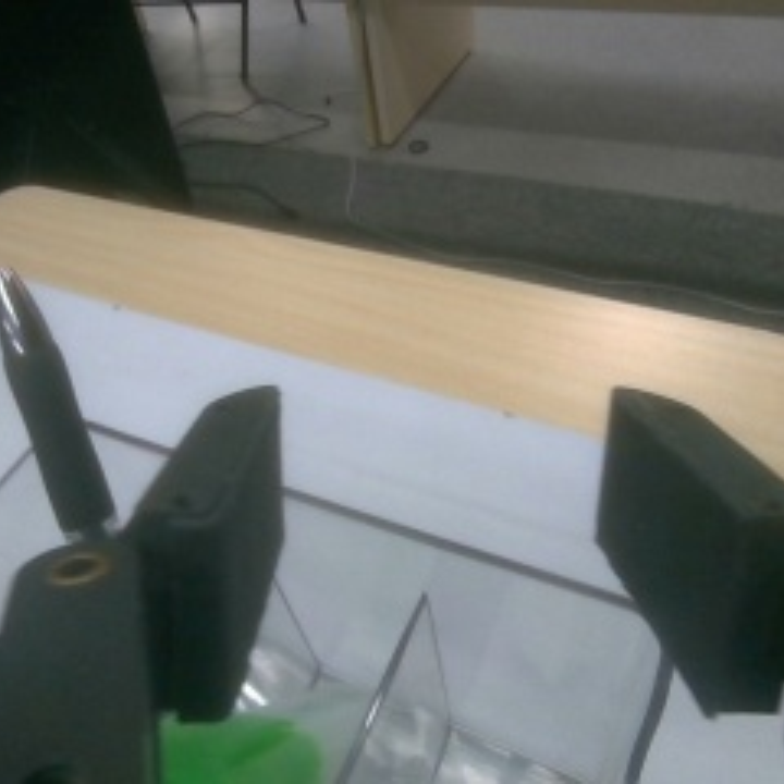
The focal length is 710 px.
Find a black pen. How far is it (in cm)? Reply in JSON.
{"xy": [34, 367], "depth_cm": 13.9}
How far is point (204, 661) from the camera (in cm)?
7.0
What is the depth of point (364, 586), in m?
0.230
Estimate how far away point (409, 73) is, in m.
1.701
